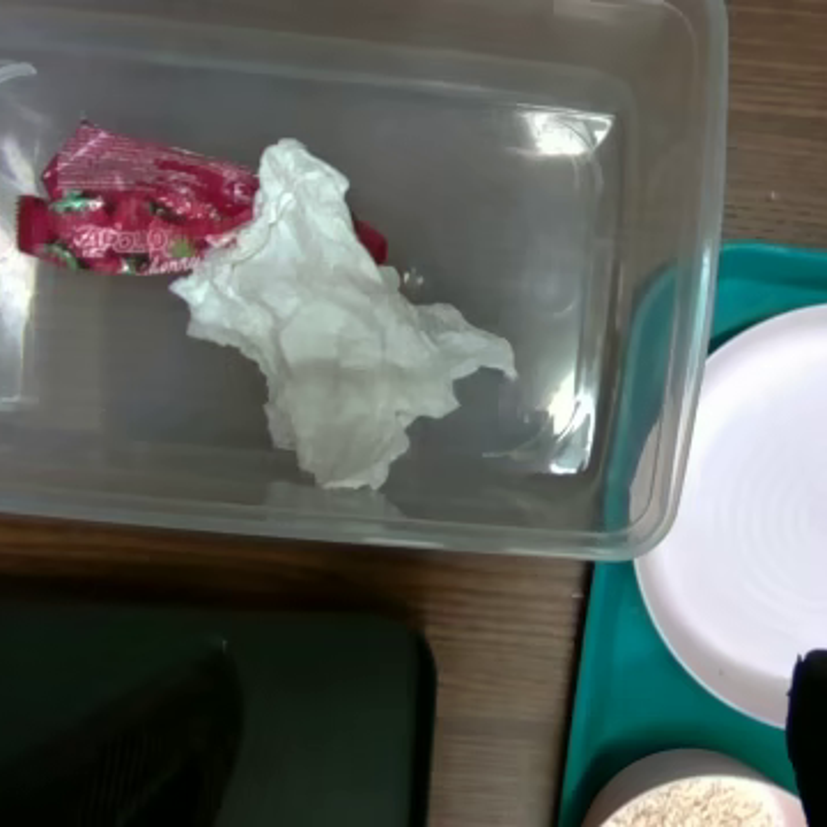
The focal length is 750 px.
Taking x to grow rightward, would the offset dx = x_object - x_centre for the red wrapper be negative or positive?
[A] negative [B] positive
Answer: [A]
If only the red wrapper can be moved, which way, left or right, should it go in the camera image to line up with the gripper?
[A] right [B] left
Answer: [A]
